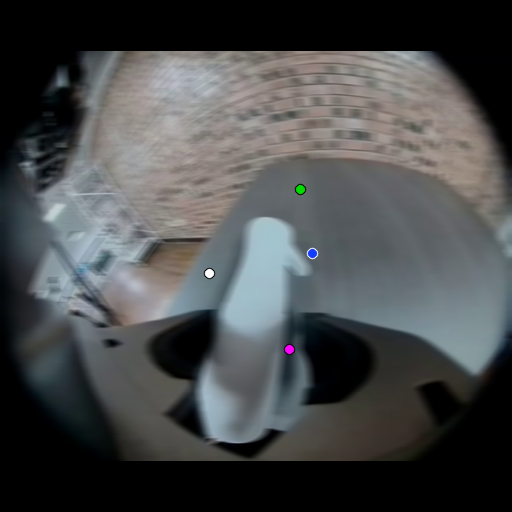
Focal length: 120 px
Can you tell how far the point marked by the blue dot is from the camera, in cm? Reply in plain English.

I'd estimate 15.6 centimetres.

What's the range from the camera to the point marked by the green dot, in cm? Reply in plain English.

I'd say 28.1 centimetres.

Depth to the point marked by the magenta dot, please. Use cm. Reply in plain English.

Depth: 9.5 centimetres.

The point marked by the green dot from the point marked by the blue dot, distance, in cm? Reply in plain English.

Just about 21.0 centimetres.

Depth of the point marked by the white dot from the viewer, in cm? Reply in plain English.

Close to 17.9 centimetres.

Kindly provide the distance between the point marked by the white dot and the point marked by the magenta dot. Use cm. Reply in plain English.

It comes to 14.6 centimetres.

